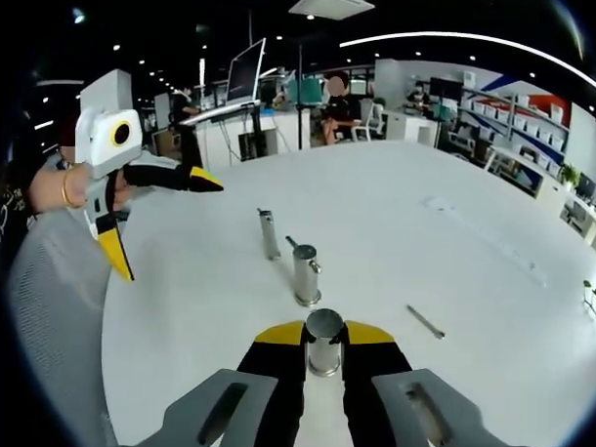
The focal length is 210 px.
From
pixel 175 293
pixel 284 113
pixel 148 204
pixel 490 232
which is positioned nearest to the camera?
pixel 175 293

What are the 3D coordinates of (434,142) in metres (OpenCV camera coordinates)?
(2.492, -1.556, 3.017)

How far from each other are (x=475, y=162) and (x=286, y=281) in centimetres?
476.5

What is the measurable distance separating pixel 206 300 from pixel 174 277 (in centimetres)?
6.7

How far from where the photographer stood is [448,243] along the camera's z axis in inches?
9.80

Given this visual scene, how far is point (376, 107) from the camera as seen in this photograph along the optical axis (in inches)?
119.28

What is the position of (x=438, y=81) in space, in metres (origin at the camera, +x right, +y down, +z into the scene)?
(2.420, -2.603, 2.384)

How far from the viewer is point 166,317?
17.7cm

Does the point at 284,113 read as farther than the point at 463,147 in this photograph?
No

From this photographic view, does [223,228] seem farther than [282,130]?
No

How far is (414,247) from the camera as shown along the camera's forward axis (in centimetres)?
25.0

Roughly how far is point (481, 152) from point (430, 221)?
179.10 inches

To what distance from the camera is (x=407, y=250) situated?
0.246 meters

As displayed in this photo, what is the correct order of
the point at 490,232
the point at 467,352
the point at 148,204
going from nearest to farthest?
the point at 467,352 → the point at 490,232 → the point at 148,204

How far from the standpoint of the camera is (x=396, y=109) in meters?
4.351

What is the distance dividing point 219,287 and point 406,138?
3534 mm

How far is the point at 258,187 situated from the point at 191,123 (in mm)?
353

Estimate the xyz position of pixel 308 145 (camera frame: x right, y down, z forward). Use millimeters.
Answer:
(104, -864, 2184)

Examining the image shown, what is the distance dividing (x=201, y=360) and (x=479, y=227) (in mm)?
458

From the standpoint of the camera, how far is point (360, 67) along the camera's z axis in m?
4.442

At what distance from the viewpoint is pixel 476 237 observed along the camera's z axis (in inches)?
9.95

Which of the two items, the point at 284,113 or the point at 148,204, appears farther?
the point at 284,113

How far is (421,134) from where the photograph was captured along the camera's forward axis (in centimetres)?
298.1
